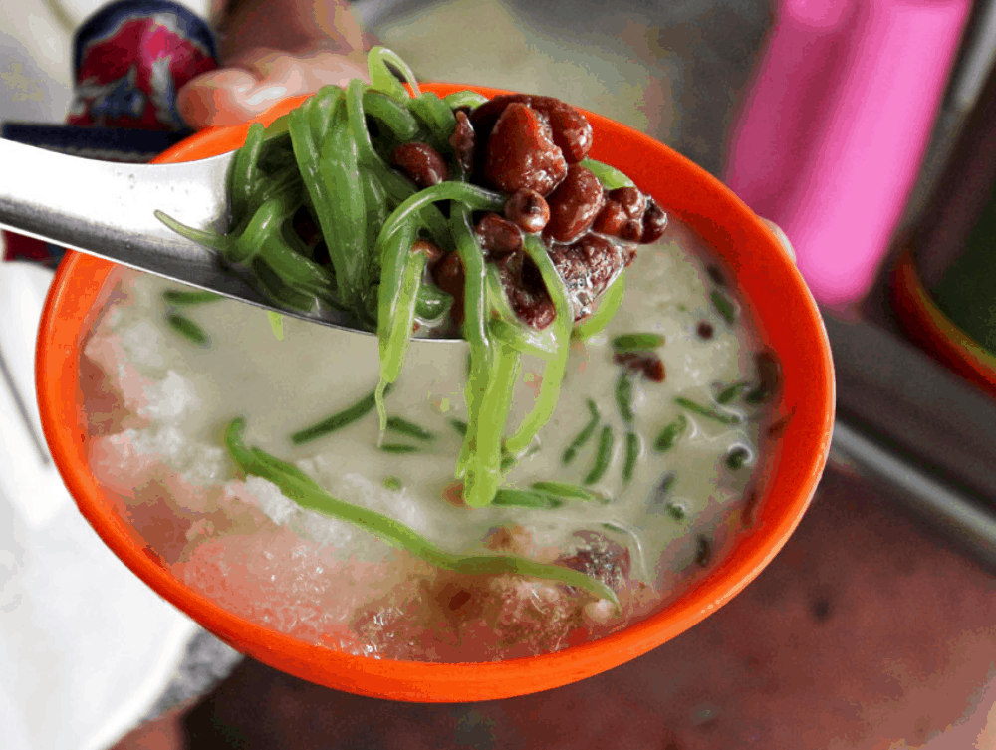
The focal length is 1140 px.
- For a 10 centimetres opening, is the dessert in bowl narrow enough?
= no
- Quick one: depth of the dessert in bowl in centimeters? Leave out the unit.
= 21.7
